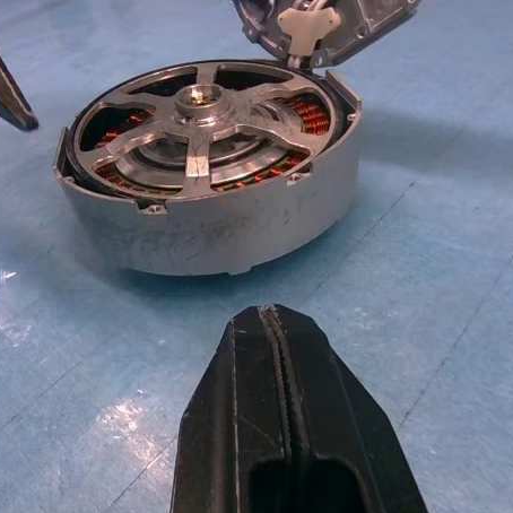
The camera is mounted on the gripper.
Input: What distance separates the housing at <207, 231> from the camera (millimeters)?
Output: 121 mm
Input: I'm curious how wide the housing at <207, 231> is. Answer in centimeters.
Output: 9.3 cm
